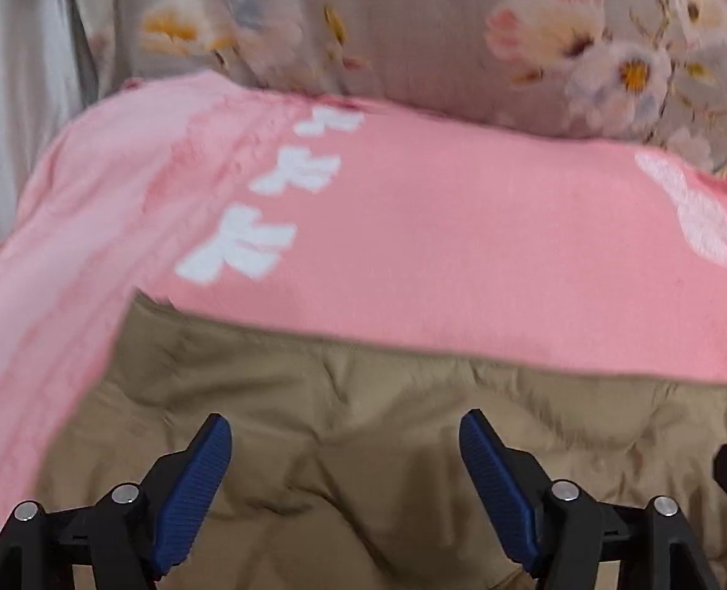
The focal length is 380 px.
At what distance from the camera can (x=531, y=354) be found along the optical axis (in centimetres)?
26.2

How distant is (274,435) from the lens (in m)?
0.21

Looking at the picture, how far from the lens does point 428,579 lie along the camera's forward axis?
154mm

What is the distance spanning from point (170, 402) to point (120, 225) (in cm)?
26.8

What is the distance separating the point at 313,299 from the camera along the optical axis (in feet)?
0.98

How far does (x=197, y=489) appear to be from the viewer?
0.08 metres

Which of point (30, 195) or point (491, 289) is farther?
point (30, 195)

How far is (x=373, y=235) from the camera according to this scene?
0.36 meters

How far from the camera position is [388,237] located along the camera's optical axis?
0.36 metres

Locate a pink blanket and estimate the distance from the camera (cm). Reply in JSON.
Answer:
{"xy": [436, 234], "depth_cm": 36.0}

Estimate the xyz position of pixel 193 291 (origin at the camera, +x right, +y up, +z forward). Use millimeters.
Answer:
(-144, 4, 302)

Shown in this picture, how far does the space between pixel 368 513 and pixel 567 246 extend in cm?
31.5

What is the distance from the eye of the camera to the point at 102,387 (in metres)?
0.23

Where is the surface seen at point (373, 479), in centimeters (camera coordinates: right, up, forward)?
(0.7, -10.1, 19.2)

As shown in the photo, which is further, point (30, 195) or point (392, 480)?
point (30, 195)

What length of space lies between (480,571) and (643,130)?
2.370 feet

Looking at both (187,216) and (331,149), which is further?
(331,149)

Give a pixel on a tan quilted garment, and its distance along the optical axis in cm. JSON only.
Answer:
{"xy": [343, 407], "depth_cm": 22.2}

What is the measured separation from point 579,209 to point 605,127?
272 millimetres
